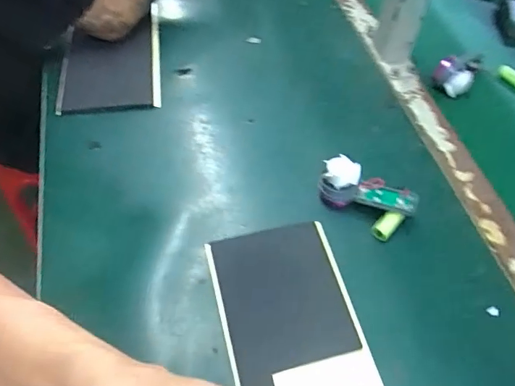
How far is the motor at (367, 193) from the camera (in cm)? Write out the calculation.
Edge pixels: (323, 161), (414, 212)
True size ≈ 9.9 cm
Apparent size = √((414 - 323)² + (212 - 161)²) = 104 px
Focal length ≈ 450 px
Distance from the camera = focal length · true size / apparent size = 450 · 9.9 / 104 = 42.8 cm
